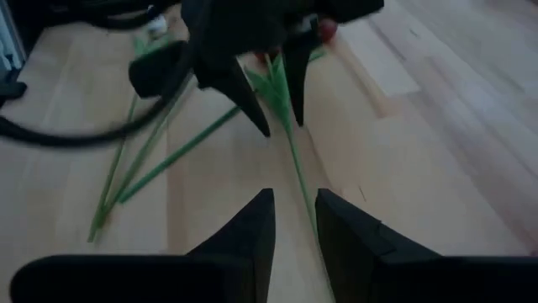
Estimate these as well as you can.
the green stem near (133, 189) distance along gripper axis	11.6 centimeters
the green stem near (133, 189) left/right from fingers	left 13.2 centimeters
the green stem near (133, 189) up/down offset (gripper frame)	down 5.8 centimeters
